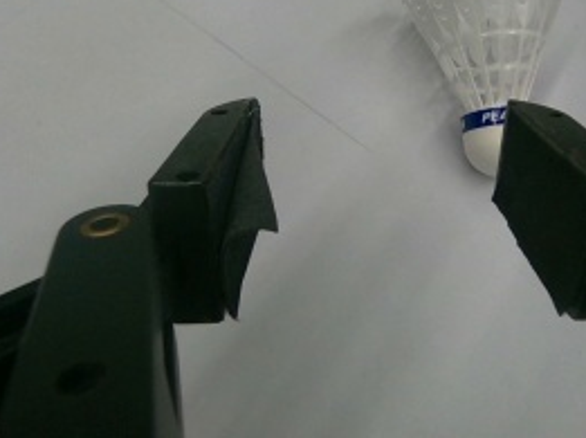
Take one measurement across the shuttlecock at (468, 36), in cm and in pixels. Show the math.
True size ≈ 4.9 cm
Edges: (409, 17), (539, 59)
Size in pixels = √((539 - 409)² + (59 - 17)²) = 137 px
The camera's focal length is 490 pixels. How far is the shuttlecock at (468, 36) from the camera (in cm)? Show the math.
Depth = focal length · true size / size in pixels = 490 · 4.9 / 137 = 17.5 cm
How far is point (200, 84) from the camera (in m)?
0.182
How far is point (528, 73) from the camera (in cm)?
16.8
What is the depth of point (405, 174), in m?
0.180
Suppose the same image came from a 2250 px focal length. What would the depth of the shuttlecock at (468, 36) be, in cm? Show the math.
Depth = focal length · true size / size in pixels = 2250 · 4.9 / 137 = 80.5 cm
